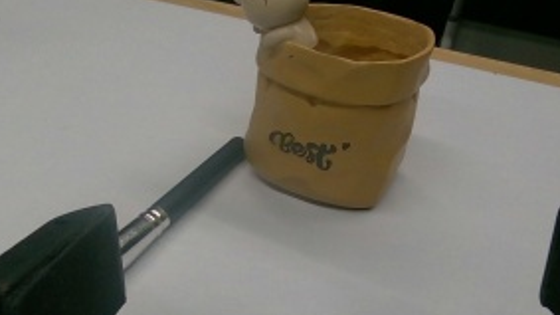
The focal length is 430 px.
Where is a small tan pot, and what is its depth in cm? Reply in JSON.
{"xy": [329, 131], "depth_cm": 18.4}
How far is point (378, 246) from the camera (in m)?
0.196
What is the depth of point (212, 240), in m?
0.195
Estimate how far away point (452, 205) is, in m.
0.221
